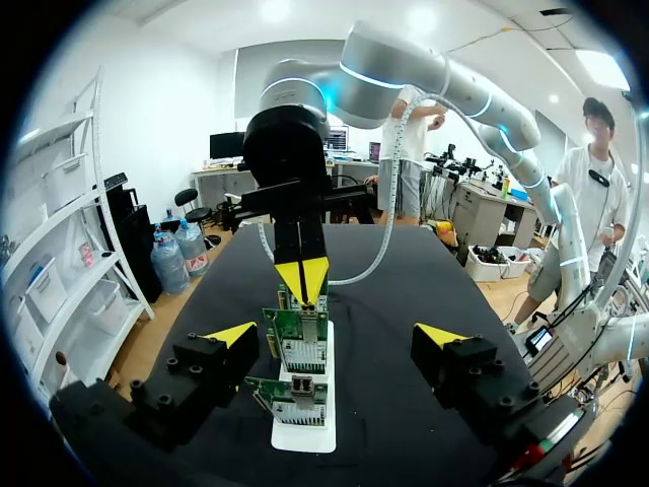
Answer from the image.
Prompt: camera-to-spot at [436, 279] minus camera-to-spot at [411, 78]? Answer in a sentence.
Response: Subtracting the depth of the spot at [411, 78] from that of the spot at [436, 279] gives 11in.

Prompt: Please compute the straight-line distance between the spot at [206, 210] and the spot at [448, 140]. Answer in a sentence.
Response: As the crow flies, the spot at [206, 210] to the spot at [448, 140] is 129in.

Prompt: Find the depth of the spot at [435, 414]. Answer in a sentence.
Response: From the viewpoint of this photo, the spot at [435, 414] is 8in away.

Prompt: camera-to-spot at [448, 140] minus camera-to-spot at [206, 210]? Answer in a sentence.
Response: The depth gap between the spot at [206, 210] and the farther spot at [448, 140] is 22in.

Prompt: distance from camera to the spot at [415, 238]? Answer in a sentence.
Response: The distance between the camera and the spot at [415, 238] comes out to 26in.

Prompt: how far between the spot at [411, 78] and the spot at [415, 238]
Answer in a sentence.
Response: The 3D distance between the spot at [411, 78] and the spot at [415, 238] comes to 21in.

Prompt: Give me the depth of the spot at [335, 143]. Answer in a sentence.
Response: The z-distance from the camera to the spot at [335, 143] is 98in.

